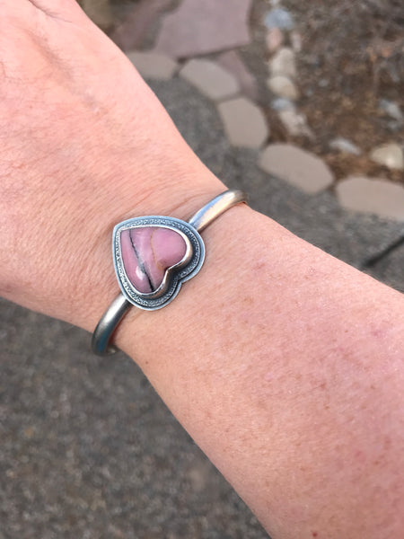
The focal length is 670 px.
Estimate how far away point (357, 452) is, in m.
0.163
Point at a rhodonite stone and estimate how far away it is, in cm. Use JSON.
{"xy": [150, 255], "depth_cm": 18.3}
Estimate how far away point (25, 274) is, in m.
0.201
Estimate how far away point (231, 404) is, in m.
0.174
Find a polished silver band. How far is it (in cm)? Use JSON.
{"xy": [124, 303], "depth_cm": 18.6}
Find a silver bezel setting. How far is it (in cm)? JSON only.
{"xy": [171, 273], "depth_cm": 18.2}
